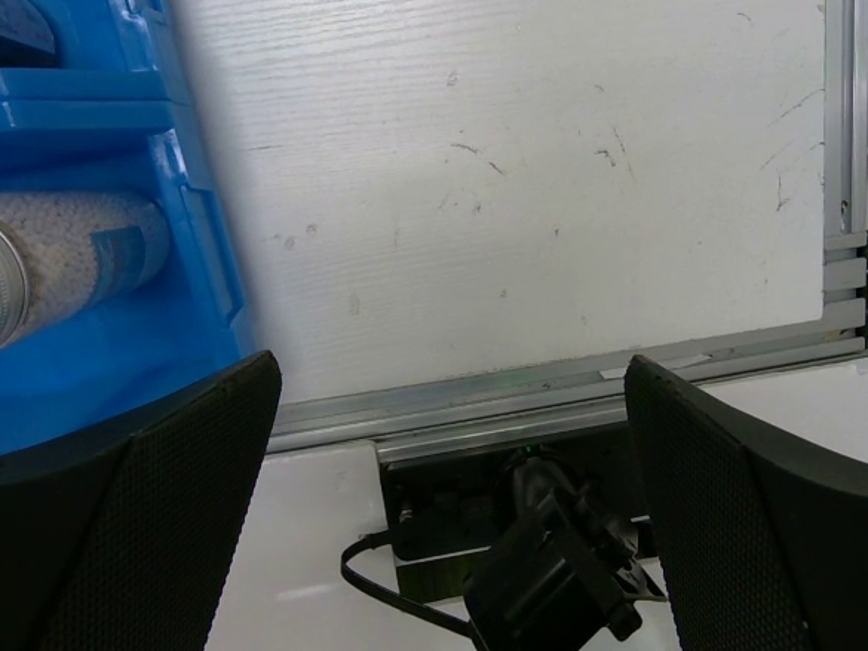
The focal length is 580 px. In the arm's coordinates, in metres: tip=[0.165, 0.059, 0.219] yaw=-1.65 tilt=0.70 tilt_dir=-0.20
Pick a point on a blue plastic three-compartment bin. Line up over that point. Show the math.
Blue plastic three-compartment bin: at (104, 120)
Going straight down, the gripper lands at: (431, 262)
Gap right in the picture ~ -0.139 m
Gap up in the picture ~ 0.072 m
Picture right, in the arm's axes = (cos(yaw), sin(yaw)) = (cos(-1.65), sin(-1.65)) = (-0.079, -0.997)
Picture up, in the arm's axes = (-sin(yaw), cos(yaw)) = (0.997, -0.079)
Move = gap right * picture right + gap up * picture up = -0.139 * (-0.079, -0.997) + 0.072 * (0.997, -0.079) = (0.083, 0.133) m
Goal = tip + move = (0.165, 0.059) + (0.083, 0.133) = (0.248, 0.192) m
Length of the move = sqrt(0.083**2 + 0.133**2) = 0.157 m
Lined up before the move (within 0.02 m)? 0.157 >= 0.02, so no
